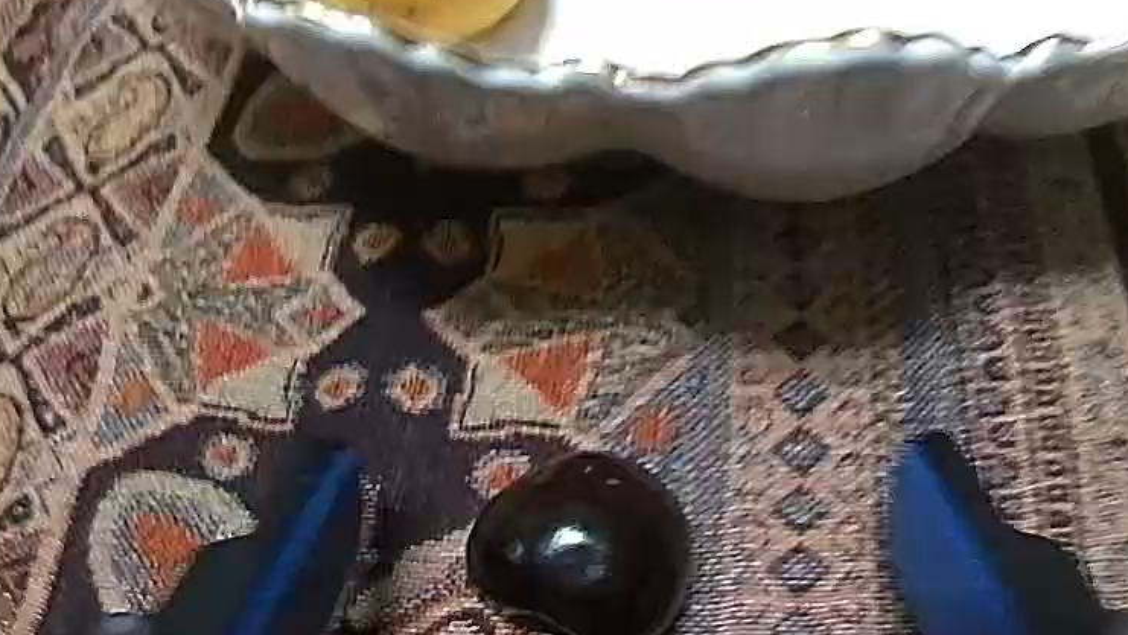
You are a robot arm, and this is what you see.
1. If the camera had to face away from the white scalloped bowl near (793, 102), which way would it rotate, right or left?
Left.
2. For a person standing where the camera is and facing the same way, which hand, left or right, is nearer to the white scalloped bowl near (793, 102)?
Right.
